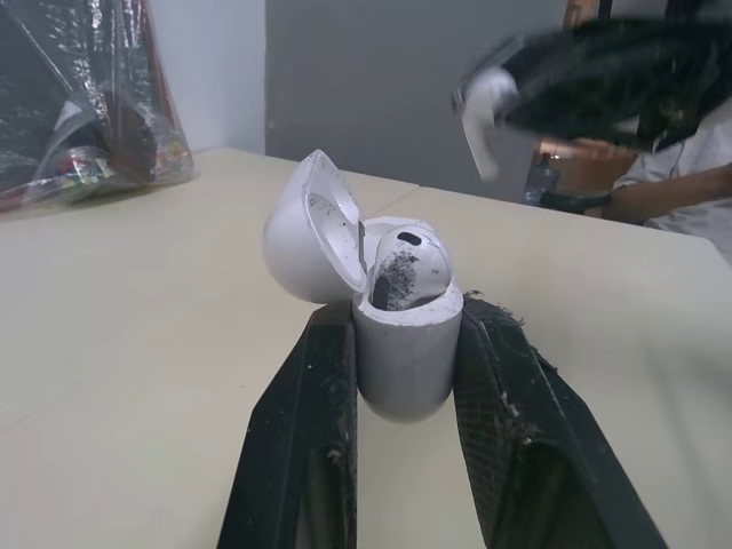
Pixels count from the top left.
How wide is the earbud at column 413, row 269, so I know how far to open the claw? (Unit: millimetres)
14 millimetres
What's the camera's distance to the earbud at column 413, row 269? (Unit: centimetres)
8.0 centimetres
